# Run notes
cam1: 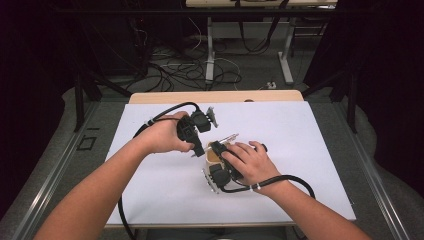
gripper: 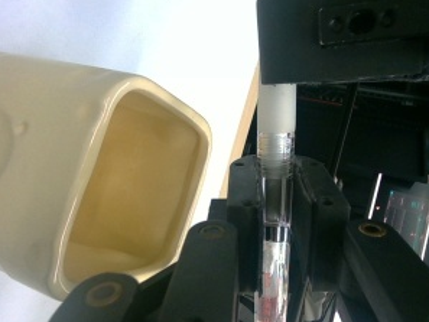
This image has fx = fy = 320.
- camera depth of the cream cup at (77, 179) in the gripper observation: 9.9 centimetres
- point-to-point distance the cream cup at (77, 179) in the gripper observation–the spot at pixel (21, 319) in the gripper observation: 18.4 centimetres
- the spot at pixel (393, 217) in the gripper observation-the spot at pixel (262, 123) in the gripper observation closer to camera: the spot at pixel (262, 123) in the gripper observation
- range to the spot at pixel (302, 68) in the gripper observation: 6.1 centimetres
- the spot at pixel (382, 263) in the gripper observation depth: 5.5 centimetres
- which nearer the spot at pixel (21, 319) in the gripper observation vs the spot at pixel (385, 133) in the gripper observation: the spot at pixel (21, 319) in the gripper observation
